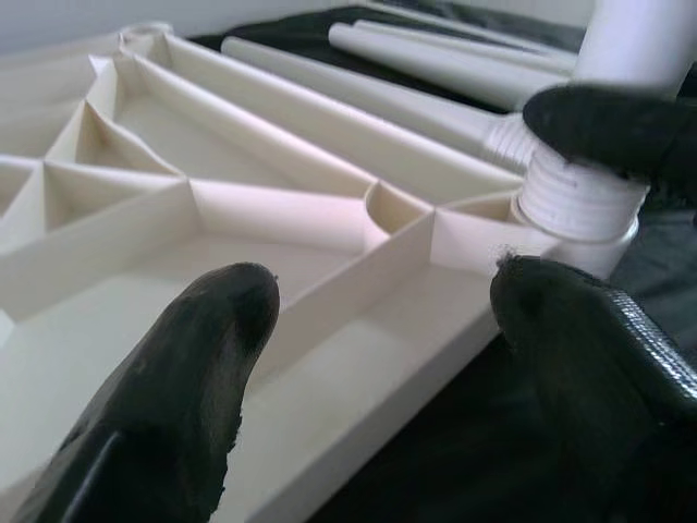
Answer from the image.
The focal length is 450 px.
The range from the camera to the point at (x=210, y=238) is 21.6 cm.
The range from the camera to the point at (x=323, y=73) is 32.5 cm.
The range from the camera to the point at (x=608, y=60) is 14.7 cm.
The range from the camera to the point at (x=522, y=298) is 9.0 cm.
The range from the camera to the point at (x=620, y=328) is 6.6 cm.
